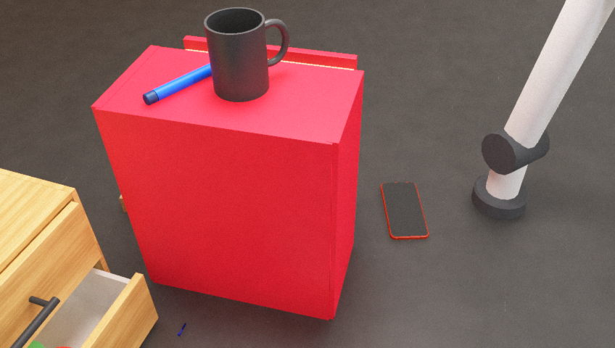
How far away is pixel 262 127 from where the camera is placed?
0.64m

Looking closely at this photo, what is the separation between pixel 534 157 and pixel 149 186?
635mm

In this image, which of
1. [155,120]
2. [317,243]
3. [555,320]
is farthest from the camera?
[555,320]

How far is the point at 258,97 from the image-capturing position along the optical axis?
2.239 feet

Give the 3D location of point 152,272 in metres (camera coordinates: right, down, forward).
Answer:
(-0.256, 0.164, 0.888)

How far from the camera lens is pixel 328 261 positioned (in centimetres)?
75.0

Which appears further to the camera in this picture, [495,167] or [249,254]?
[495,167]

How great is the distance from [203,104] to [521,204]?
2.046 ft

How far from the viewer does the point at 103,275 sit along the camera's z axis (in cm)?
79.5

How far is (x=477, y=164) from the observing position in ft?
3.67

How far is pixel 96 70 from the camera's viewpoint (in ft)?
4.68

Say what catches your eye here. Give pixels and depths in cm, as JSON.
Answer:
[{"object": "marker", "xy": [177, 85], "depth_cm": 68.6}]

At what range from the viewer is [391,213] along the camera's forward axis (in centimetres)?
100.6

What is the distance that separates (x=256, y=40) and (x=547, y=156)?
767 millimetres

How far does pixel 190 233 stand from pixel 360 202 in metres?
0.37

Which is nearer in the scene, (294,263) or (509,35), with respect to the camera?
(294,263)

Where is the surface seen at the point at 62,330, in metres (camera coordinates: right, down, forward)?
(-0.378, 0.242, 0.827)

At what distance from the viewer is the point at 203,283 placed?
0.87 meters
